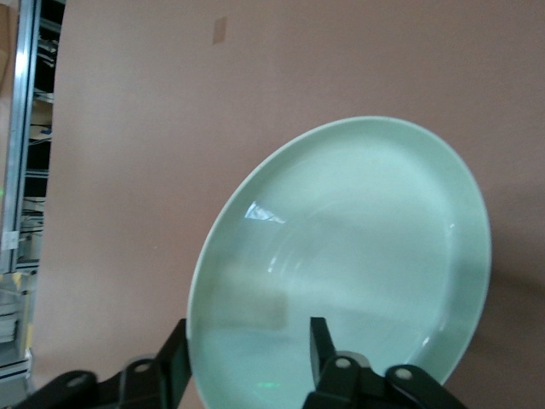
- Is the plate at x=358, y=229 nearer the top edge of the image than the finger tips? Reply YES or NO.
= YES.
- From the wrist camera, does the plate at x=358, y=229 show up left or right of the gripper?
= right
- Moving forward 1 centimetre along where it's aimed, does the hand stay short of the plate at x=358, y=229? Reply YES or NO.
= YES.
